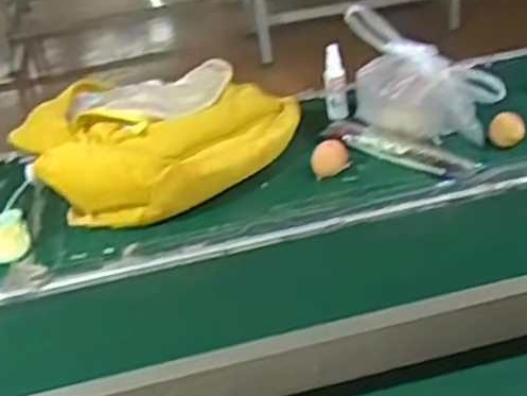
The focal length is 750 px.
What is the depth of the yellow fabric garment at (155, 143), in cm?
110.7
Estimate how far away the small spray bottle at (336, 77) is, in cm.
118.1
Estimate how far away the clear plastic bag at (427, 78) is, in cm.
107.0
